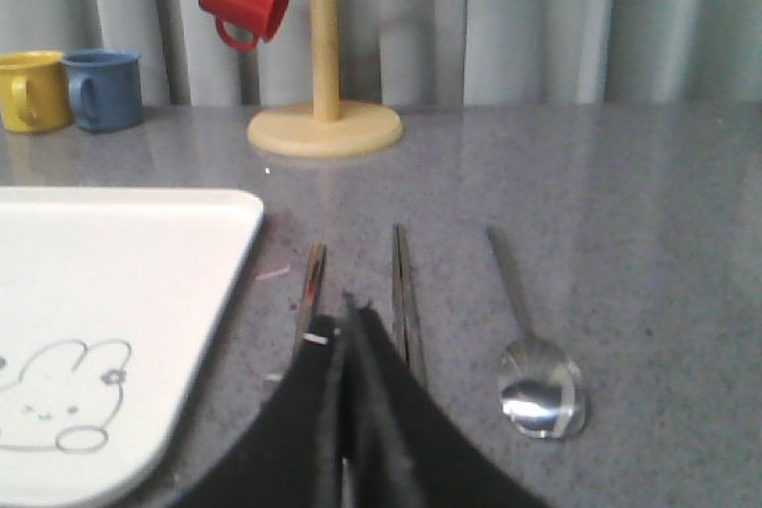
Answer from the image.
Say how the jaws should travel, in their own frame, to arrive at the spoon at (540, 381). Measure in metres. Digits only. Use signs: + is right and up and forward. [0.086, -0.111, 0.141]
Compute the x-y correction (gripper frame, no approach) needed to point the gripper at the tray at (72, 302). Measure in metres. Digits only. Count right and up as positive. [-0.147, -0.114]
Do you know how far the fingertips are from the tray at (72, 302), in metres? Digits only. 0.282
